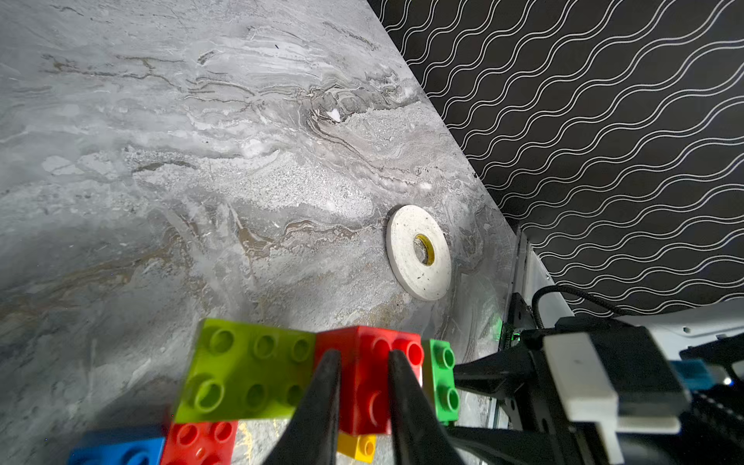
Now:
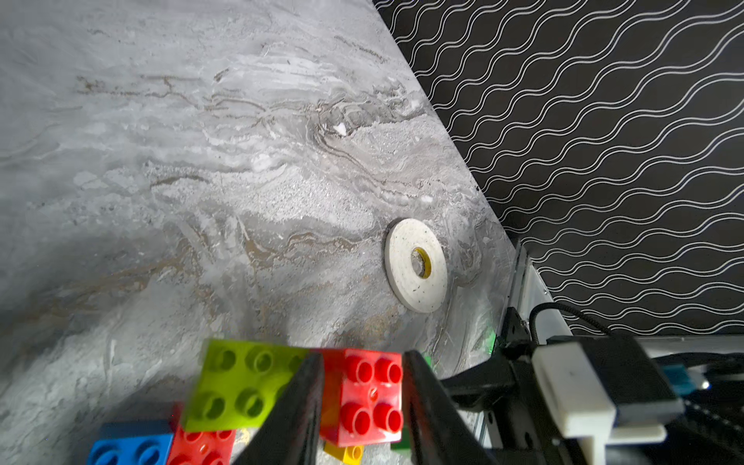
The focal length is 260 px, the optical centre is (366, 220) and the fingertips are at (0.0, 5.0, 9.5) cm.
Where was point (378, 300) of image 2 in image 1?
[382, 289]
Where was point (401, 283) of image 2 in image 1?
[405, 270]
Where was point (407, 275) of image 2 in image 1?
[411, 263]
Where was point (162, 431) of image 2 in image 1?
[152, 435]
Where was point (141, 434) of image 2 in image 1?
[127, 441]
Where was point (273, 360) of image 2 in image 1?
[277, 343]
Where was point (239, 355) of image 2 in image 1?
[237, 337]
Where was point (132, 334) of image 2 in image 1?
[116, 332]
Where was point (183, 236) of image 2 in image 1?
[170, 226]
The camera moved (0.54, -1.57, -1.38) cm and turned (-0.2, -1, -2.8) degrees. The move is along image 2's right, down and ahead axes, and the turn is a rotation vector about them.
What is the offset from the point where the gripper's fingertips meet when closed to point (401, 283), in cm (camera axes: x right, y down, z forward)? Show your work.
Match in image 1: (405, 270)
Lens distortion: small, but non-square pixels can throw off triangulation
Depth by eye: about 32.3 cm
Right of the camera: about 4.4 cm
Down from the camera: about 7.3 cm
Offset = (right, down, depth) - fingertips = (4.4, 7.3, 32.3) - (0.0, 5.0, 9.5) = (4.4, 2.3, 22.8) cm
Between the fingers? no
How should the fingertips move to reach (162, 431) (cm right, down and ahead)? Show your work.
Match in image 1: (152, 435)
Lens distortion: small
With the camera's turn undone = (152, 435) rotated by (0.2, 1, 2.8) degrees = (150, 420)
Shift in x = 150 - 162 = -12 px
Pixels from centre = 150 - 366 = -216 px
Depth = (focal length * move right - pixels from centre * move ahead) / shift = (260 * 0.54 - (-216) * (-1.38)) / (-12) = (140.4 - 298.08) / (-12) = -157.68 / (-12) = 13.1 cm
Right of the camera: about -10.2 cm
Down from the camera: about 9.9 cm
Offset = (right, down, depth) - fingertips = (-10.2, 9.9, 13.1) - (0.0, 5.0, 9.5) = (-10.2, 4.9, 3.6) cm
Between the fingers? no
